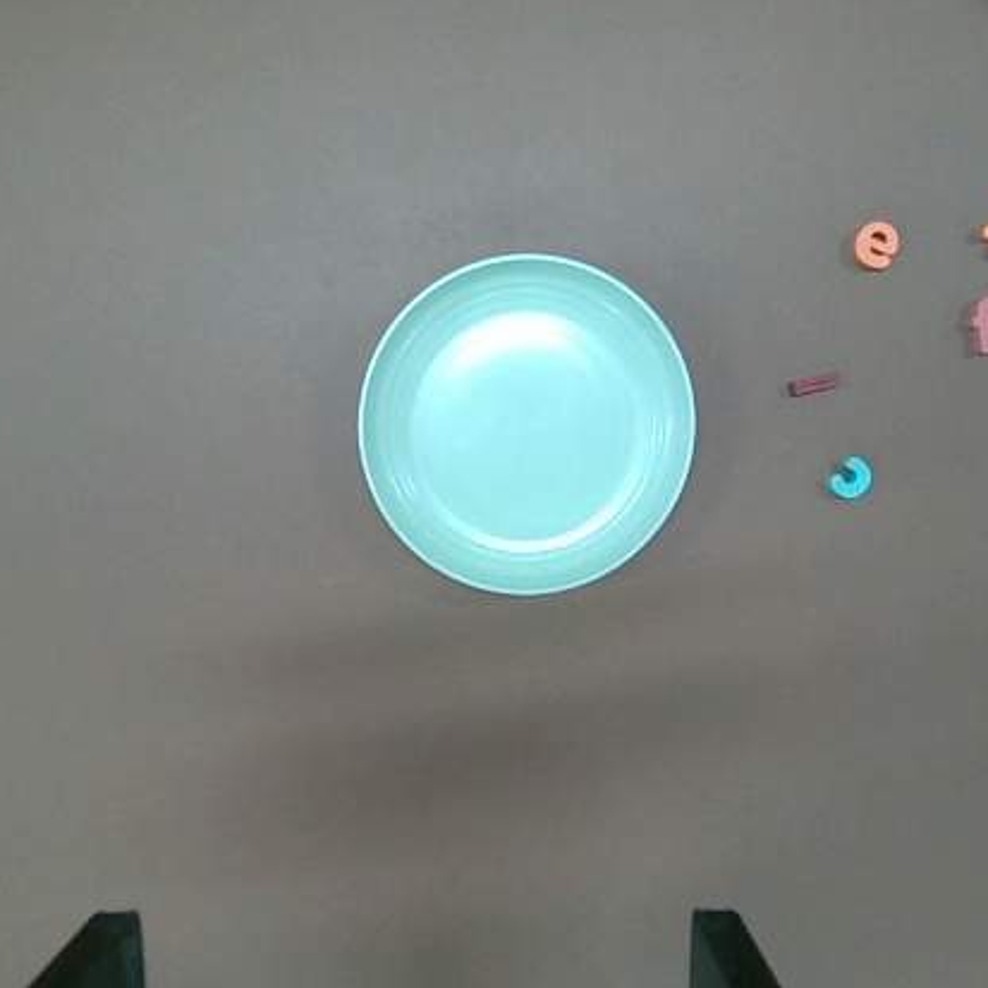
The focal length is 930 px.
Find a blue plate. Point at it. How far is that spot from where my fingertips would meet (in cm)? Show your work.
Where the fingertips would meet: at (420, 930), depth ≈ 16.4 cm
Blue plate: at (527, 400), depth ≈ 56.0 cm
Forward = object depth - fingertip depth = 56.0 - 16.4 = 39.6 cm
Right of the fingertips ≈ 4.0 cm
Down from the fingertips ≈ -17.0 cm
Total distance = sqrt(forward^2 + right^2 + down^2) = sqrt(39.6^2 + 4.0^2 + (-17.0)^2) = 43.3 cm
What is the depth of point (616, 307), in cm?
53.7
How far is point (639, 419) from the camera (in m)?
0.560
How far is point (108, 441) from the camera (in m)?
0.570
